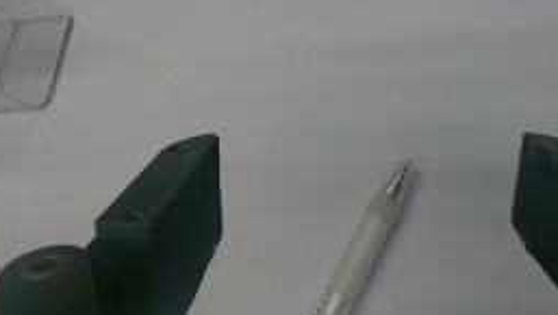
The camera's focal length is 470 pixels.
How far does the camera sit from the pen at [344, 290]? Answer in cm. 16.7
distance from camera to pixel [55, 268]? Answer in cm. 6.8
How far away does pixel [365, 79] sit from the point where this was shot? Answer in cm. 19.6
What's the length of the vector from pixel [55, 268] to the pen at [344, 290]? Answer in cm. 11.7
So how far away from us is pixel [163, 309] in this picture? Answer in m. 0.076
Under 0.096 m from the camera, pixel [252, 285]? Nope
